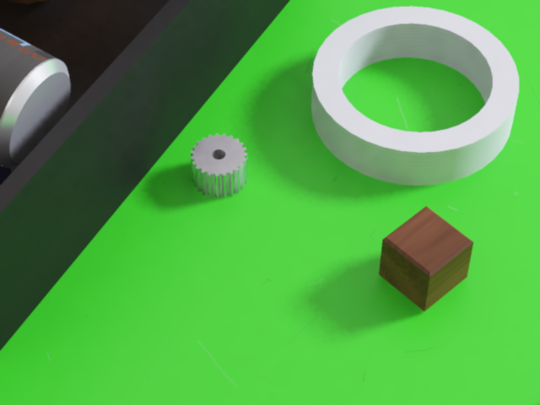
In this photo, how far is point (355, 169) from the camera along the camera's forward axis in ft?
2.165

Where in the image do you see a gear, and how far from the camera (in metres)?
(218, 165), 0.640 metres

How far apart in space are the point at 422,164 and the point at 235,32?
0.122 meters

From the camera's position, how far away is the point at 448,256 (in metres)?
0.590

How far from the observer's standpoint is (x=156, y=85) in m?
0.630

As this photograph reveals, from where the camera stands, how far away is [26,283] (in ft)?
1.936

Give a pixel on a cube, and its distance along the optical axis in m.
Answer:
[425,258], 0.590 m

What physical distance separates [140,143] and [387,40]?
14.7cm

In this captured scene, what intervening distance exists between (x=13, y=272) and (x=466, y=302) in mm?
200

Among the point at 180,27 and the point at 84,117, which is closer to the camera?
the point at 84,117

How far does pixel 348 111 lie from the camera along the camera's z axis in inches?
25.68

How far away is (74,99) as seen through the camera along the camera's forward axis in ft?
2.252

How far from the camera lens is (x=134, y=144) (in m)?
0.633

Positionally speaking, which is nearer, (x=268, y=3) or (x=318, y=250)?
(x=318, y=250)

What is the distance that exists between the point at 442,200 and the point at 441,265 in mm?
67

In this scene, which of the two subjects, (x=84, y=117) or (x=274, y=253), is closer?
(x=84, y=117)

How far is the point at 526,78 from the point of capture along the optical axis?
70.1cm

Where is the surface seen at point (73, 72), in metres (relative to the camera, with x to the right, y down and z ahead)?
(-0.101, -0.067, 0.699)

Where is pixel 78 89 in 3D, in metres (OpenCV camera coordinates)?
(-0.098, -0.057, 0.691)
